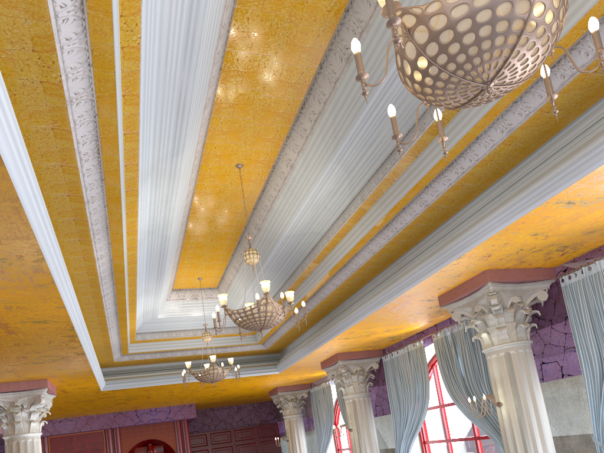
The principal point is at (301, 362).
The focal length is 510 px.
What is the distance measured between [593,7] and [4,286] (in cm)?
483

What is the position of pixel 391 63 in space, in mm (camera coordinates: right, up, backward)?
(731, 2441, -4133)

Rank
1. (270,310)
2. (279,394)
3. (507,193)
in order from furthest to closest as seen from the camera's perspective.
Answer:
1. (279,394)
2. (270,310)
3. (507,193)

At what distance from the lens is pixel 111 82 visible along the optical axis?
3.15m

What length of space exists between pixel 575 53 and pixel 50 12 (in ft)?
10.7

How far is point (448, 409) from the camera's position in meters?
9.71

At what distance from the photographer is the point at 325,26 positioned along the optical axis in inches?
168

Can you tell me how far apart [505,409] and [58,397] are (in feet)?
29.7

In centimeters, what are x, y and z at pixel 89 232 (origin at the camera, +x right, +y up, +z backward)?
(-203, 124, -483)

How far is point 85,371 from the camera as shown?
338 inches

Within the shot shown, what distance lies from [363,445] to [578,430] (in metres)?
4.87

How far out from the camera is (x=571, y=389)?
20.9 feet

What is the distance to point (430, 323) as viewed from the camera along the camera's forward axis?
29.0ft

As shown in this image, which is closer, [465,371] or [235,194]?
[235,194]

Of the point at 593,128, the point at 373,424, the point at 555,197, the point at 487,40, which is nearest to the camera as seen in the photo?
the point at 487,40

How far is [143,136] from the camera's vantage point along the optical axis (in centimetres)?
437

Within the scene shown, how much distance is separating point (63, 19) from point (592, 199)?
420cm

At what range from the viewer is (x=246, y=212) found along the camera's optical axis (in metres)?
7.39

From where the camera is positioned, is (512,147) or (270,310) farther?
(270,310)

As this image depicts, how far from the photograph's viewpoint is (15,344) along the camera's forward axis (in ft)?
20.6

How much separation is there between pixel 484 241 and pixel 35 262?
4.12m

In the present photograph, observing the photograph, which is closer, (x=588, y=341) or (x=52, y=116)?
(x=52, y=116)

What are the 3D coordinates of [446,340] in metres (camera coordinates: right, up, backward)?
(2.43, 0.38, -8.51)
